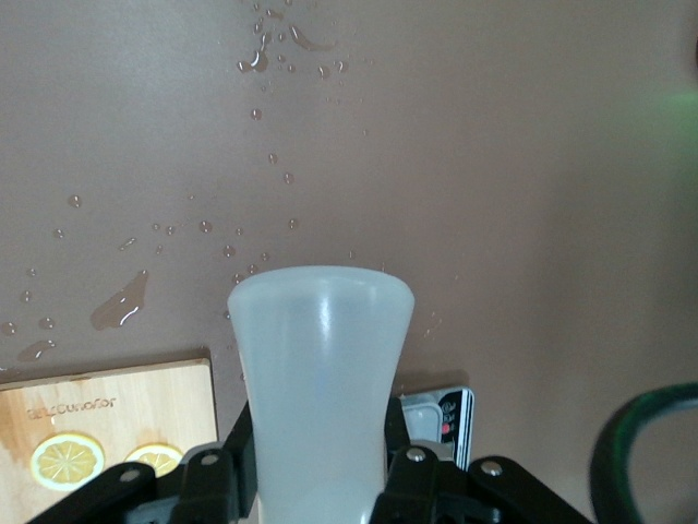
Is point <281, 314> or point <593, 239> the nearer one?
A) point <593, 239>
B) point <281, 314>
Answer:
B) point <281, 314>
At what distance from the camera does point <661, 222> appear?
A) 55.9 cm
B) 38.7 cm
Answer:
A) 55.9 cm
Calculate the distance from point <281, 314> to point <8, 283>.
A) 35.1 cm
B) 62.5 cm
C) 19.8 cm
D) 11.1 cm
Answer:
A) 35.1 cm
Need depth of point <478, 257> from the camera.
A) 27.5 cm
B) 86.5 cm
C) 15.5 cm
D) 48.8 cm
Answer:
D) 48.8 cm
depth check: point <569, 109> vs point <524, 409>, which is farther
A) point <524, 409>
B) point <569, 109>
Answer:
A) point <524, 409>
